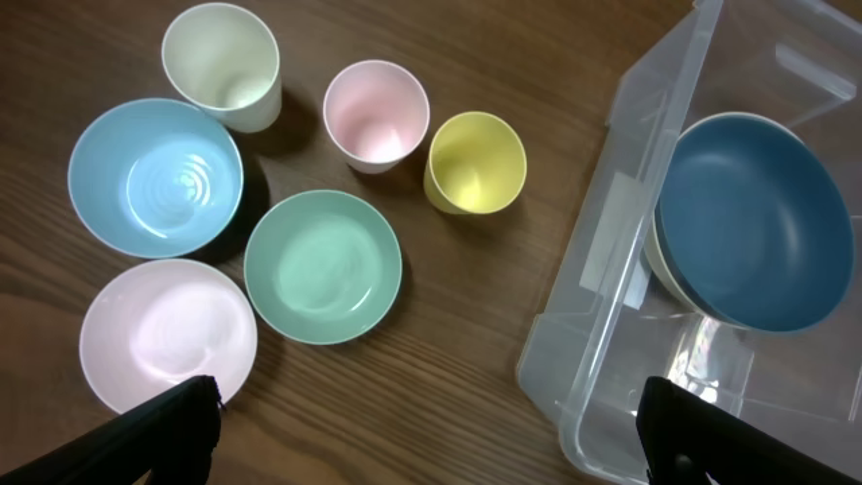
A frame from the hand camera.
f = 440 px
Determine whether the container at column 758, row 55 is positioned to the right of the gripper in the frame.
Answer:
Yes.
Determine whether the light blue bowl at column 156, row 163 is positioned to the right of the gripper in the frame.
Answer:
No.
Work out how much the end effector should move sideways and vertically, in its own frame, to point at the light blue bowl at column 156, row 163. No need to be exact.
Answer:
Left: 0.23 meters; down: 0.03 meters.
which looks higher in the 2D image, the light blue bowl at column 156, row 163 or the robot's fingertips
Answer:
The light blue bowl at column 156, row 163.
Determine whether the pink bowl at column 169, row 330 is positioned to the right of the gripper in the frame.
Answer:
No.
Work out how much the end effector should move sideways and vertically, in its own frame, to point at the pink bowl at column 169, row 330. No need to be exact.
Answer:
Left: 0.21 meters; down: 0.15 meters.
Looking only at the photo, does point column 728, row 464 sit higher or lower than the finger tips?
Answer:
Lower.
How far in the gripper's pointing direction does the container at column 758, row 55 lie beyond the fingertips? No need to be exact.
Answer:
0.34 meters.
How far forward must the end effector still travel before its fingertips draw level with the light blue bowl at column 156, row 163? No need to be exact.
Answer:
0.28 meters.
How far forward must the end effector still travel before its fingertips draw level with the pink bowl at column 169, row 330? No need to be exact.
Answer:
0.21 meters.
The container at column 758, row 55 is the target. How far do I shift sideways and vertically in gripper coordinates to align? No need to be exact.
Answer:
Right: 0.28 meters; up: 0.05 meters.
